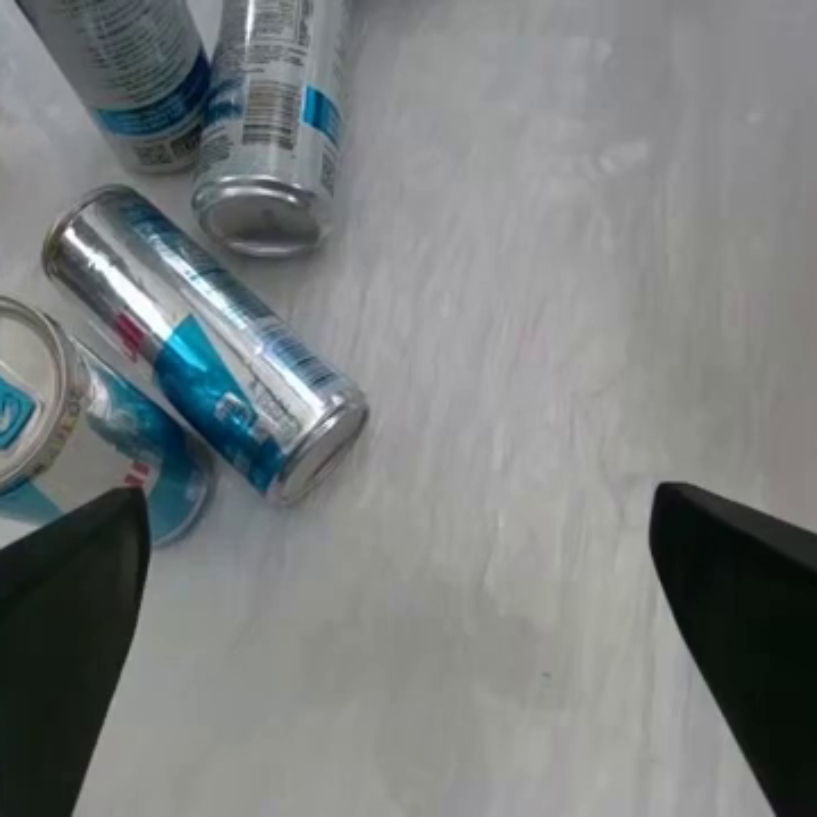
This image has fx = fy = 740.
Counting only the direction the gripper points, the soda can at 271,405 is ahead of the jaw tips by 141 millimetres.
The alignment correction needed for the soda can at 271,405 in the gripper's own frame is 32 millimetres to the left and 33 millimetres down.
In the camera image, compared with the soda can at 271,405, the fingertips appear lower.
